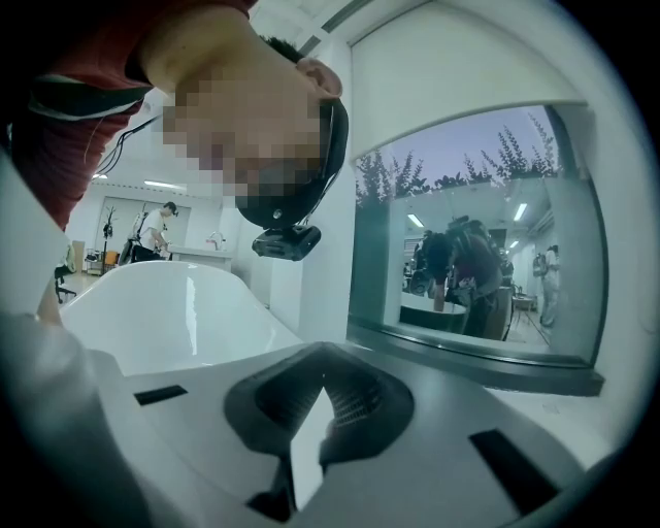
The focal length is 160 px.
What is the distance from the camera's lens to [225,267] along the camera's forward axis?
1.093 meters

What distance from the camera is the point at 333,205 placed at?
1.545ft

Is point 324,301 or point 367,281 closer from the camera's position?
point 324,301

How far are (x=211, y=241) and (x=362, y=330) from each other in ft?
8.775

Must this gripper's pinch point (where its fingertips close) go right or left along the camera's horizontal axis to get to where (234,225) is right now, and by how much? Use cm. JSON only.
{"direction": "left", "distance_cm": 117.2}

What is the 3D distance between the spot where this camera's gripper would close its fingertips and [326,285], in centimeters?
35.1

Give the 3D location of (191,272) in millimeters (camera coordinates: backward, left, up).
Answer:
(-707, 775, -46)

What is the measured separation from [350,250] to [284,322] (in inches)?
12.49

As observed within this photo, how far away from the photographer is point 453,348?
38.4 cm

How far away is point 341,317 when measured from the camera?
0.507 metres

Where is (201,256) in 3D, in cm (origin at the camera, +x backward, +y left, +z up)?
(-94.8, 92.9, 6.0)

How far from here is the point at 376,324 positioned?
2.204 ft

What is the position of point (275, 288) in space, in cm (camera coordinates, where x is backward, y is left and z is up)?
(-50.3, 17.9, -7.9)

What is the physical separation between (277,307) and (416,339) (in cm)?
48.7

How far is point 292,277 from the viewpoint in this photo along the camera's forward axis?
43.1 cm

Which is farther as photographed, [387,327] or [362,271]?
[362,271]

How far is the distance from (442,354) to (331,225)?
1.692ft

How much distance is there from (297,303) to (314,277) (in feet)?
0.271

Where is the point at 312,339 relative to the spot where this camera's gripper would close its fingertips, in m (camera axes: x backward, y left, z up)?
(-0.317, 0.041, -0.165)

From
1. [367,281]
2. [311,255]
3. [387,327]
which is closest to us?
[311,255]

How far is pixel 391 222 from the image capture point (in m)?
0.707

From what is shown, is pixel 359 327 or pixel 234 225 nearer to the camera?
pixel 359 327

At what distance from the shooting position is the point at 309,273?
1.365ft

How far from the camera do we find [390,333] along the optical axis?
54.7 cm

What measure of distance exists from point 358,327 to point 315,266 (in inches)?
14.25

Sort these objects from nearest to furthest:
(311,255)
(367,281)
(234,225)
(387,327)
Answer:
(311,255) < (387,327) < (367,281) < (234,225)

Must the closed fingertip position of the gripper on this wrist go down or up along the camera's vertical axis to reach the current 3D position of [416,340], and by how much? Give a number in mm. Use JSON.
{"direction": "down", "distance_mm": 211}
